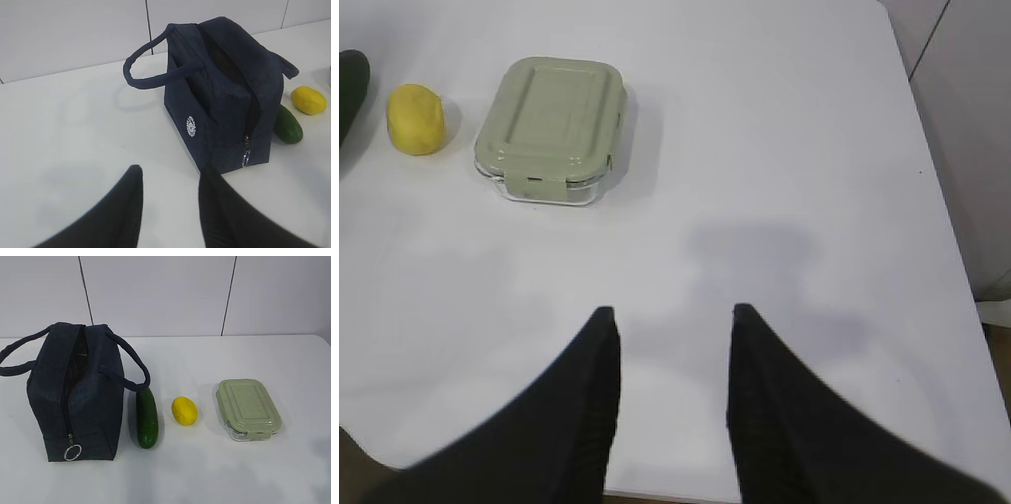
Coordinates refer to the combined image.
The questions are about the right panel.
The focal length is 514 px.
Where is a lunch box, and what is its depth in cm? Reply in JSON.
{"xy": [551, 126], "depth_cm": 41.2}
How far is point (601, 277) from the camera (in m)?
0.398
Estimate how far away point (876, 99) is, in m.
0.541
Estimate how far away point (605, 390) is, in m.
0.095
